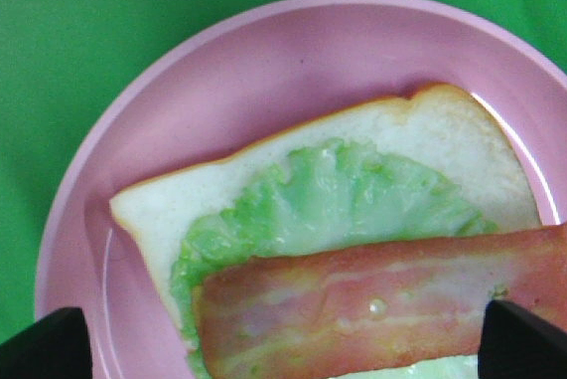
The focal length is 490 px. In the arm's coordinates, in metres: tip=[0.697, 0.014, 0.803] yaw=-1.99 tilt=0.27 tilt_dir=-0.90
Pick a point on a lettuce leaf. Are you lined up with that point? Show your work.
Lettuce leaf: pixel (337, 194)
Going straight down, the gripper lands at: (267, 293)
Offset right in the image ~ 0.024 m
Offset up in the image ~ 0.032 m
Image right, in the arm's axes = (cos(yaw), sin(yaw)) = (cos(-1.99), sin(-1.99)) = (-0.407, -0.913)
Image up, in the arm's axes = (-sin(yaw), cos(yaw)) = (0.913, -0.407)
Move = offset right * image right + offset up * image up = 0.024 * (-0.407, -0.913) + 0.032 * (0.913, -0.407) = (0.019, -0.035) m
New position = tip + move = (0.697, 0.014) + (0.019, -0.035) = (0.716, -0.021) m
Length of the move = sqrt(0.019**2 + (-0.035)**2) = 0.040 m
Lined up (within 0.02 m)? 0.040 >= 0.02, so no
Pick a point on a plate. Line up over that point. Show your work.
Plate: pixel (294, 60)
Going straight down, the gripper lands at: (267, 293)
Offset right in the image ~ 0.011 m
Offset up in the image ~ 0.077 m
Image right, in the arm's axes = (cos(yaw), sin(yaw)) = (cos(-1.99), sin(-1.99)) = (-0.407, -0.913)
Image up, in the arm's axes = (-sin(yaw), cos(yaw)) = (0.913, -0.407)
Move = offset right * image right + offset up * image up = 0.011 * (-0.407, -0.913) + 0.077 * (0.913, -0.407) = (0.066, -0.041) m
New position = tip + move = (0.697, 0.014) + (0.066, -0.041) = (0.763, -0.027) m
Length of the move = sqrt(0.066**2 + (-0.041)**2) = 0.078 m
Lined up before the move (within 0.02 m)? 0.078 >= 0.02, so no
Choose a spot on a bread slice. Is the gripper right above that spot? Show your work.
Bread slice: pixel (440, 127)
Going straight down, the gripper lands at: (267, 293)
Offset right in the image ~ 0.060 m
Offset up in the image ~ 0.055 m
Image right, in the arm's axes = (cos(yaw), sin(yaw)) = (cos(-1.99), sin(-1.99)) = (-0.407, -0.913)
Image up, in the arm's axes = (-sin(yaw), cos(yaw)) = (0.913, -0.407)
Move = offset right * image right + offset up * image up = 0.060 * (-0.407, -0.913) + 0.055 * (0.913, -0.407) = (0.026, -0.077) m
New position = tip + move = (0.697, 0.014) + (0.026, -0.077) = (0.723, -0.063) m
Length of the move = sqrt(0.026**2 + (-0.077)**2) = 0.081 m
Lined up (within 0.02 m)? 0.081 >= 0.02, so no
